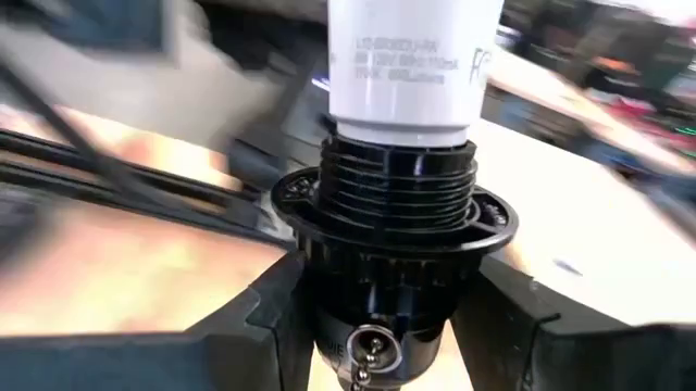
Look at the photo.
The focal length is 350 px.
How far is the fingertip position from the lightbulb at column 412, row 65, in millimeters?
About 60 mm.

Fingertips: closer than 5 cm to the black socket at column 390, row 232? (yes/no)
Yes

